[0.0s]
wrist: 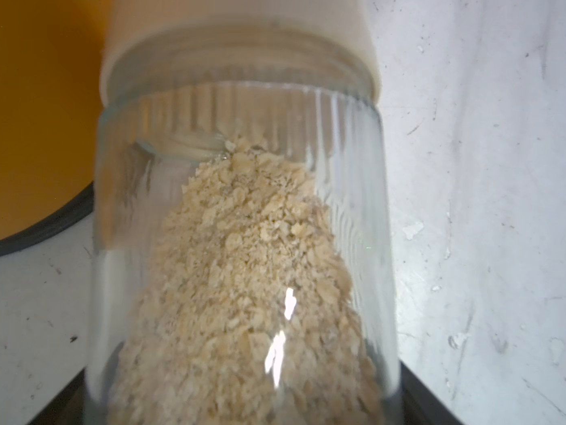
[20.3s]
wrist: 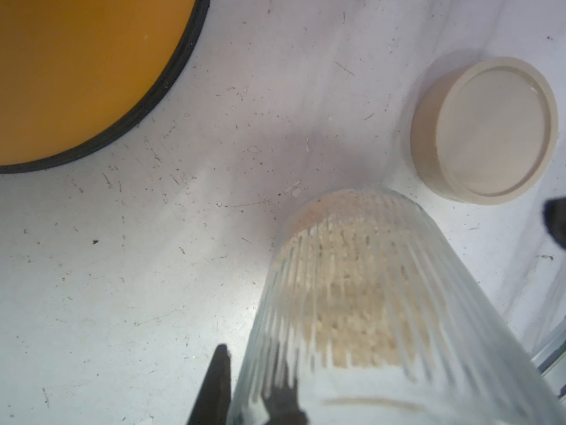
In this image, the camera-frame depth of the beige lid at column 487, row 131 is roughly 180 mm.
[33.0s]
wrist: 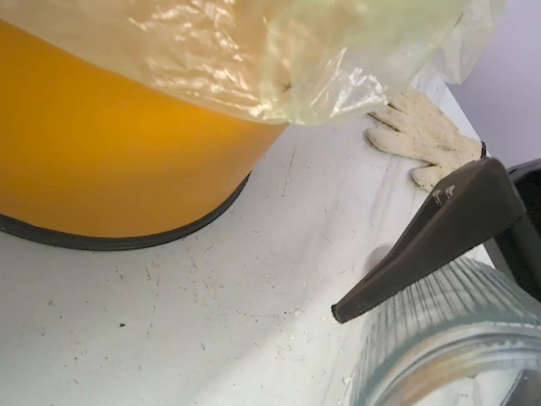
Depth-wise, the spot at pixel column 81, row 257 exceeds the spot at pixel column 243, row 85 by 169 mm.
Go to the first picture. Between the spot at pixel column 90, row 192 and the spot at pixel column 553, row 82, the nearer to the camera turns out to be the spot at pixel column 90, row 192.
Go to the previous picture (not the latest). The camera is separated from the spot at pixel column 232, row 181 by 165 mm.
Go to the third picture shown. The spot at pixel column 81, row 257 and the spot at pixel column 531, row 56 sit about 593 mm from each other.
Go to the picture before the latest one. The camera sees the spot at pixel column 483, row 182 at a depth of 184 mm.
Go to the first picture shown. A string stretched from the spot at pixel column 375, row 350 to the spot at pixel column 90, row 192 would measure 135 mm.
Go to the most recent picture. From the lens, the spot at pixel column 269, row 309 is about 327 mm away.
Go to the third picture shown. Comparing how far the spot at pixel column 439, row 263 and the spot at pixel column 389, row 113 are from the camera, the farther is the spot at pixel column 389, row 113.
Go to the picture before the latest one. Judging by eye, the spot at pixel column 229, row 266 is 173 mm from the camera.
